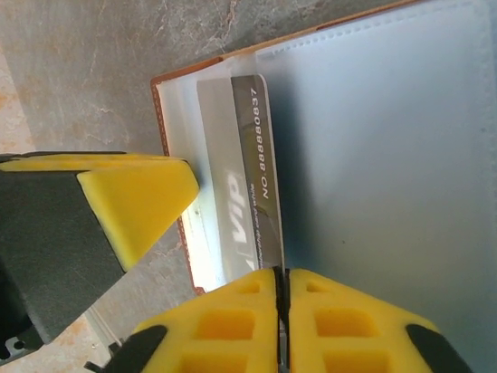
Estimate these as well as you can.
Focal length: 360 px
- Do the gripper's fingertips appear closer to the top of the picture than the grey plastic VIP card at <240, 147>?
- no
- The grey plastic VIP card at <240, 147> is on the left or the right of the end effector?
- left
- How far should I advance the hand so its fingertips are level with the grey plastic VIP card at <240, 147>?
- 2.9 cm
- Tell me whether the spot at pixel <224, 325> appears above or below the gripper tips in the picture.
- below
